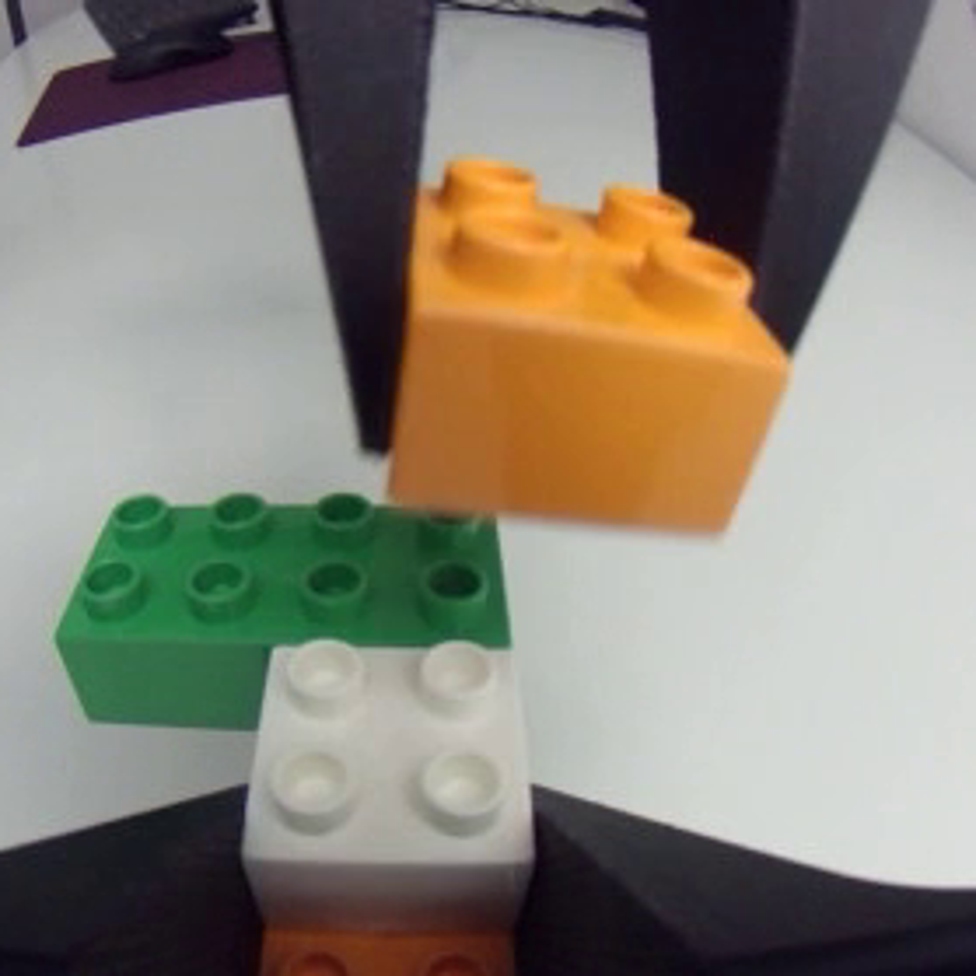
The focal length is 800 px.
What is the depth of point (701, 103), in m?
0.08
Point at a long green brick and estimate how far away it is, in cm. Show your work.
Pixel: (232, 578)
Edge pixels: (64, 610), (505, 610)
Size in pixels = 505 - 64 = 441 px
True size ≈ 6.5 cm
Depth = focal length * true size / size in pixels = 800 * 6.5 / 441 = 11.8 cm
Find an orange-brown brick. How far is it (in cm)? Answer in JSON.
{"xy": [596, 365], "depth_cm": 5.6}
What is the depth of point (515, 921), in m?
0.09
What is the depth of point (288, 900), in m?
0.09
